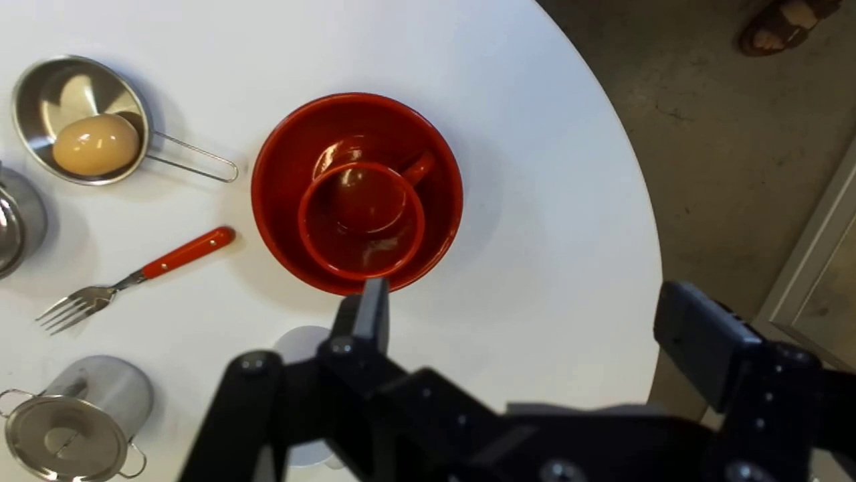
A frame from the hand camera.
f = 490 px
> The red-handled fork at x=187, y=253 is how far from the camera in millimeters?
429 mm
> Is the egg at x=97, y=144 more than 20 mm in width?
yep
